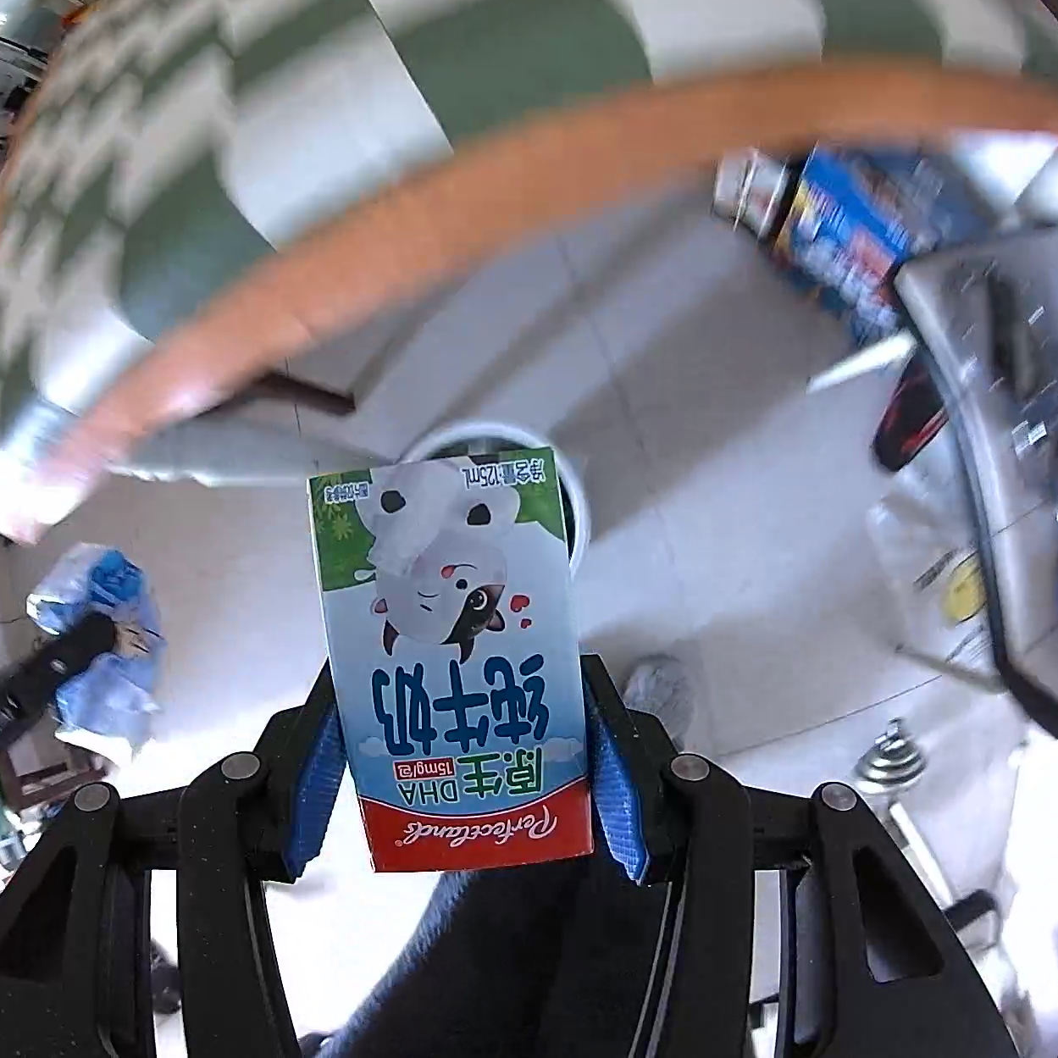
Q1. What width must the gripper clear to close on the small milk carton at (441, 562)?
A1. Around 0.049 m.

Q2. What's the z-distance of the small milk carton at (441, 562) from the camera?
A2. Around 0.100 m.

